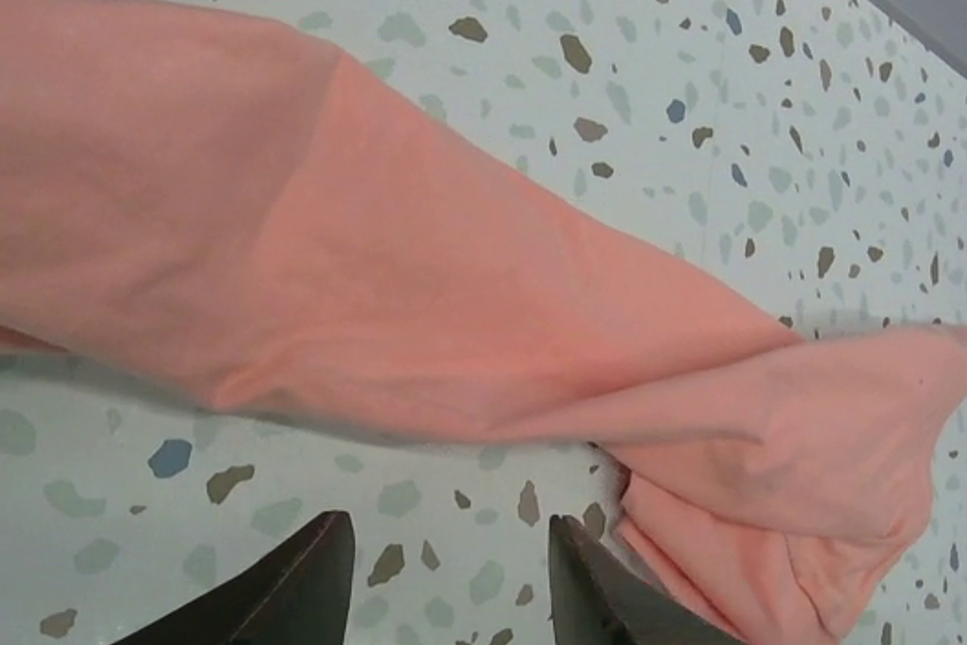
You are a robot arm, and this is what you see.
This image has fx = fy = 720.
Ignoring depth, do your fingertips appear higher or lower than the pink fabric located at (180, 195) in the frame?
lower
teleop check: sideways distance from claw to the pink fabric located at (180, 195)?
8.4 cm left
